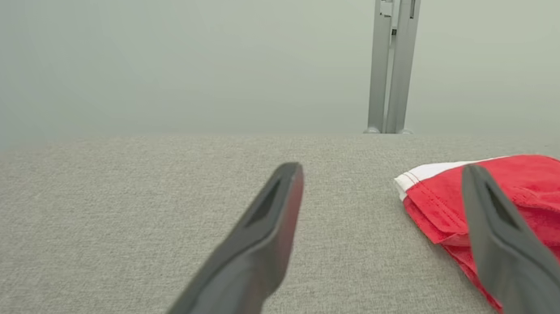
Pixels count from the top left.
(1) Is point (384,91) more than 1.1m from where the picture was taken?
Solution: No
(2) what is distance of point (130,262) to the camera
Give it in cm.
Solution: 30.6cm
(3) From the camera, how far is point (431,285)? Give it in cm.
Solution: 25.7cm
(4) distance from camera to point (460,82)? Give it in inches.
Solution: 29.3in
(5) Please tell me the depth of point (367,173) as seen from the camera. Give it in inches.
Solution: 15.4in
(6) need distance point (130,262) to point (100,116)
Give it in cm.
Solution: 60.9cm
